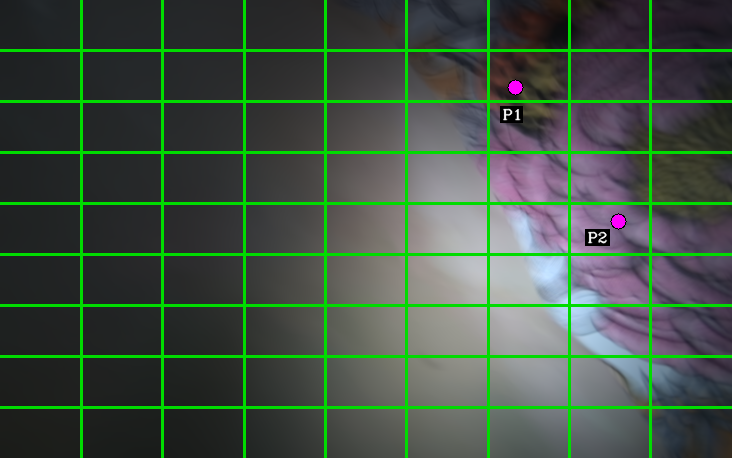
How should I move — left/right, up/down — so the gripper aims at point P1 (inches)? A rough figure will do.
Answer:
Slide 6 inches to the right and 4 inches up.
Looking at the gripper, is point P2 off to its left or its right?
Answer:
Right for point P2.
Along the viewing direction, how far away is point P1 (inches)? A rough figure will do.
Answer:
I'd say 10 inches.
